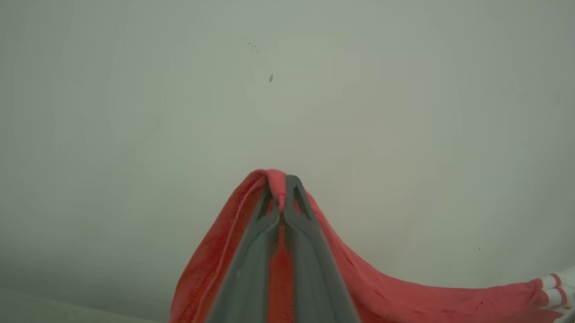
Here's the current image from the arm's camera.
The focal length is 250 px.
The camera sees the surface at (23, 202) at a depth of 25cm.
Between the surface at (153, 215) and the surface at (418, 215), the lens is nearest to the surface at (153, 215).
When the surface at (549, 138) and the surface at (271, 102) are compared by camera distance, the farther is the surface at (549, 138).
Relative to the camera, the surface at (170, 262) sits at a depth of 32cm.
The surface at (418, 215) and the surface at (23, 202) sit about 58cm from each other.
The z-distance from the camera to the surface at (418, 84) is 36cm.
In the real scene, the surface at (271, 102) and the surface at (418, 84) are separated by 22cm, point to point.
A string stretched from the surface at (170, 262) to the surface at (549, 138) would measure 81cm.
